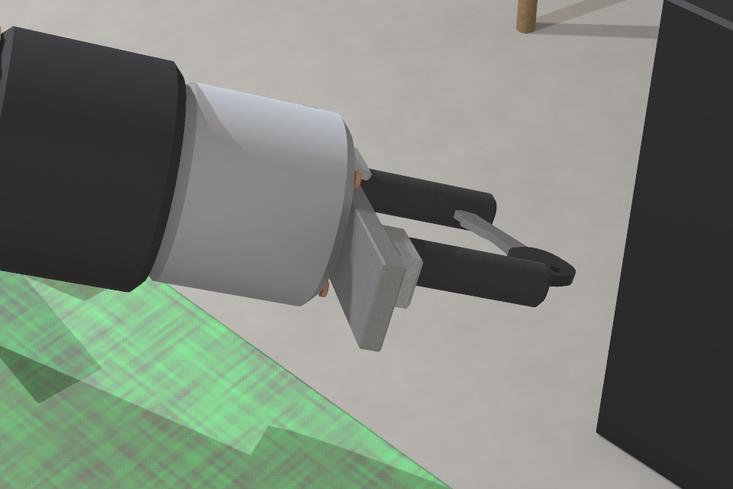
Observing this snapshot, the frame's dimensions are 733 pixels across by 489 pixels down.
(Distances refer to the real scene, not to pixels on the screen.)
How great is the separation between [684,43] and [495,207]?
0.828 meters

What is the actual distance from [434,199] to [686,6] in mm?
825

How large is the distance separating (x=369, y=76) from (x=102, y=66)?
5.666ft

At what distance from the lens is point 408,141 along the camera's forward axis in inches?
78.14

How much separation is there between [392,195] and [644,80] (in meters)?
1.694

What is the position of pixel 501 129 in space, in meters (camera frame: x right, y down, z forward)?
(0.184, -0.156, 2.001)

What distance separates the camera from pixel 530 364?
169.9 cm

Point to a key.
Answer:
(517,249)

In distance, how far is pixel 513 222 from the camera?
1.869 meters

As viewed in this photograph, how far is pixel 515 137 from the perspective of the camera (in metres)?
1.988

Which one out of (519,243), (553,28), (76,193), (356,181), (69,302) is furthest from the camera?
(553,28)

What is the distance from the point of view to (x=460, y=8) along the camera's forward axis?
2203mm

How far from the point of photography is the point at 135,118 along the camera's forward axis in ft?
1.208

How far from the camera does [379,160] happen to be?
195.9 centimetres

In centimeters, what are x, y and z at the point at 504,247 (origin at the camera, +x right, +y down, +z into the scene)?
(4.0, 0.1, 42.8)

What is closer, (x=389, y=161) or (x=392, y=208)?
(x=392, y=208)

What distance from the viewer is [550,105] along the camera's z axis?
6.685ft

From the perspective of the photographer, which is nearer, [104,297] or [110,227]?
[110,227]
